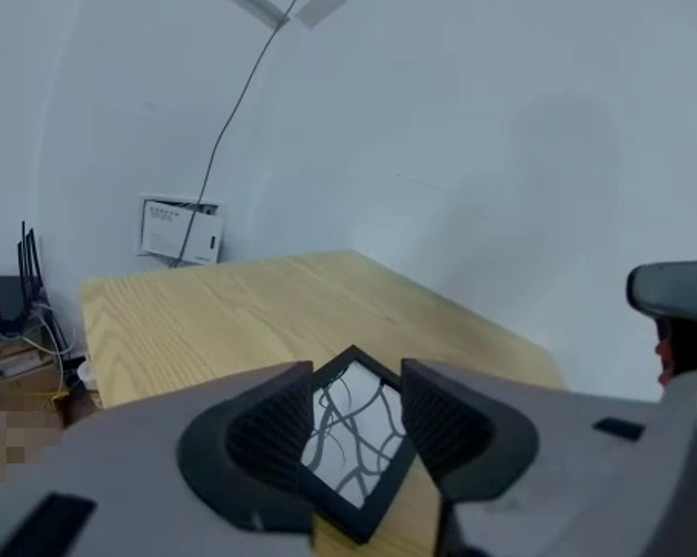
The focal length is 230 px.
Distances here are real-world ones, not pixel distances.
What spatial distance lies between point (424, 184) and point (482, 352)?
0.406 m

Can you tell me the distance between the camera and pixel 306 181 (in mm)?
715

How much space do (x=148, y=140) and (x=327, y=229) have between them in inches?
25.43

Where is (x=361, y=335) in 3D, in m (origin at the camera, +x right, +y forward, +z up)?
(0.017, 0.312, -0.077)

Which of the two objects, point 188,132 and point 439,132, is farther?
point 188,132

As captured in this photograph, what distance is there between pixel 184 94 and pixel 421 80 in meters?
0.727

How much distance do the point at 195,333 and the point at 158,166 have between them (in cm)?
72.0

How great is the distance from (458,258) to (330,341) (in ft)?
1.323

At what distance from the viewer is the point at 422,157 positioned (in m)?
0.521

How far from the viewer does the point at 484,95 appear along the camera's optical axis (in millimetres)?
406

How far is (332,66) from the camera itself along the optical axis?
1.901 feet

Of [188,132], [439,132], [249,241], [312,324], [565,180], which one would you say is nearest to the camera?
[312,324]

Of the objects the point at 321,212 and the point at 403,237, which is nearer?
the point at 403,237

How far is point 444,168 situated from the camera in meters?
0.501

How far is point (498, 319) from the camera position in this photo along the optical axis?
1.675 feet

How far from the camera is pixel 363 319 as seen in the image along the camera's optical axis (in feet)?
1.145

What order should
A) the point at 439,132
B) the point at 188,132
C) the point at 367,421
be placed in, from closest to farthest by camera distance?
the point at 367,421
the point at 439,132
the point at 188,132

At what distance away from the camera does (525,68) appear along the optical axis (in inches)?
13.10

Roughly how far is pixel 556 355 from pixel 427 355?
16.55 inches

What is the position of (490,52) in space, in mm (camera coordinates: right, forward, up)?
(365, 361, 560)

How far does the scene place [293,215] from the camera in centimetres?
76.6

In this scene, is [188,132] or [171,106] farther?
[188,132]

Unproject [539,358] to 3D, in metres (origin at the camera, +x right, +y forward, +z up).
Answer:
(0.406, 0.410, -0.186)
